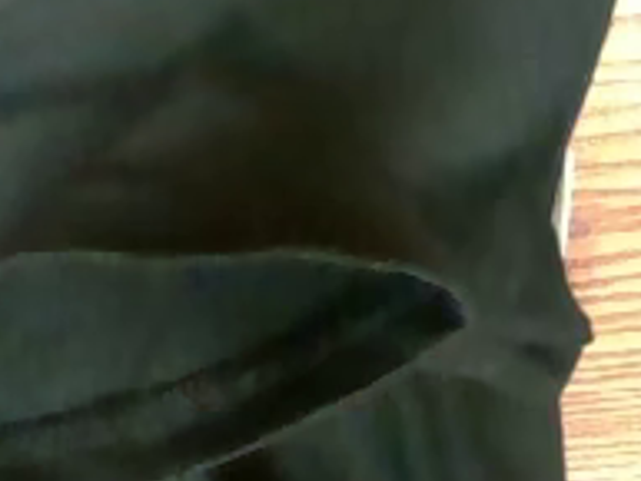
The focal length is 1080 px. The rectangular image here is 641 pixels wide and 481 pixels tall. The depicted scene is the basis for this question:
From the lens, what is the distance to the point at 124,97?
0.799ft

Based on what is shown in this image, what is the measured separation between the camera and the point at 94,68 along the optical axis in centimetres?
24.2

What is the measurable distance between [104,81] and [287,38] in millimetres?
42

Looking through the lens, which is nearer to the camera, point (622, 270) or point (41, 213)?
point (41, 213)

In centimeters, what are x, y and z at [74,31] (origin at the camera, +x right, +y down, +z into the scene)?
(-5.6, -4.8, 24.0)

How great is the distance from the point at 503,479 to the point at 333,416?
4.2 cm

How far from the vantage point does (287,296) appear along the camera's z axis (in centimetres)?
24.9

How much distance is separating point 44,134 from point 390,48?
0.262ft

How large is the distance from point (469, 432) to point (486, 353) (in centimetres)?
2.1

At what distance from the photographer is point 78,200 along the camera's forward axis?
245mm

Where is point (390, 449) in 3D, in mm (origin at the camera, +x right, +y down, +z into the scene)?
(14, 48, 264)

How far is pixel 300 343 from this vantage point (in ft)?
0.816

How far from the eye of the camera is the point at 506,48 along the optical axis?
247 mm

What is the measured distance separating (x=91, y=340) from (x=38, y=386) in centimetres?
1.7

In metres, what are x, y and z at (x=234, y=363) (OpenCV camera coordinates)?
(-0.020, 0.028, 0.250)

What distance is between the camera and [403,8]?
0.244m

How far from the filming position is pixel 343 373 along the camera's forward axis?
0.247m

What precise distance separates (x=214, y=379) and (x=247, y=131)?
0.057 meters

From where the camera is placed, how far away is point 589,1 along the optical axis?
0.247m
